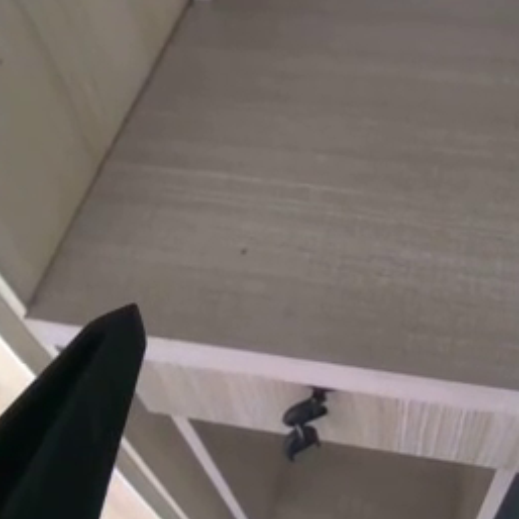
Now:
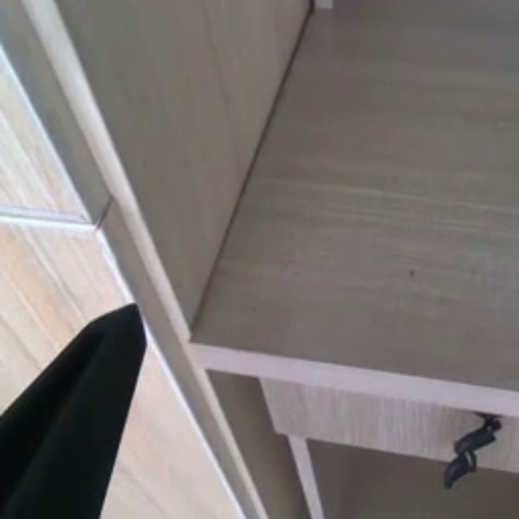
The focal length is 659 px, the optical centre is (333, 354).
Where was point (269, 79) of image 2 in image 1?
[130, 69]
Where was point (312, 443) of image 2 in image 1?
[195, 423]
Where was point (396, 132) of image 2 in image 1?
[252, 118]
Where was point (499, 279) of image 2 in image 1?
[327, 256]
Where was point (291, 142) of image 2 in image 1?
[150, 129]
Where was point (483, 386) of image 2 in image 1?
[294, 357]
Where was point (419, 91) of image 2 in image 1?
[280, 79]
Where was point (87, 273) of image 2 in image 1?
out of view
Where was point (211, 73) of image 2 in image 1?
[34, 60]
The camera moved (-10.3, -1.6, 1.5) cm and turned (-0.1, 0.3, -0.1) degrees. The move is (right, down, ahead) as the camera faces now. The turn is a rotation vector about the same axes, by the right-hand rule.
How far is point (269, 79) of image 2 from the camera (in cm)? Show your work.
Match in image 1: (130, 69)
Lens distortion: small
With the camera's turn undone = (130, 69) rotated by (0.1, -0.3, 0.1) degrees = (127, 67)
Disparity in x = 127 - 269 = -142 px
Pixels from centre = 127 - 333 = -206 px
Depth = (focal length × move right - pixels from centre × move ahead) / disparity = (659 × (-10.3) - (-206) × 1.5) / (-142) = (-6787.7 - (-309)) / (-142) = -6478.7 / (-142) = 45.6 cm
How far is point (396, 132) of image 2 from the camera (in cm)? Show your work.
Match in image 1: (252, 118)
Lens distortion: small
With the camera's turn undone = (252, 118) rotated by (0.1, -0.3, 0.1) degrees = (249, 116)
Disparity in x = 249 - 396 = -147 px
Pixels from centre = 249 - 333 = -84 px
Depth = (focal length × move right - pixels from centre × move ahead) / disparity = (659 × (-10.3) - (-84) × 1.5) / (-147) = (-6787.7 - (-126)) / (-147) = -6661.7 / (-147) = 45.3 cm
